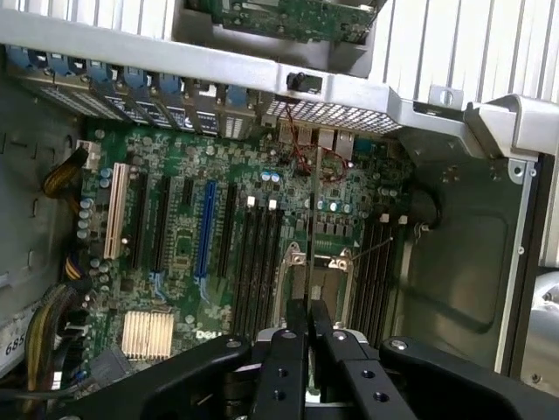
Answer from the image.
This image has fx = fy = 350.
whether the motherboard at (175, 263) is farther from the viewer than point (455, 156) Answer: Yes
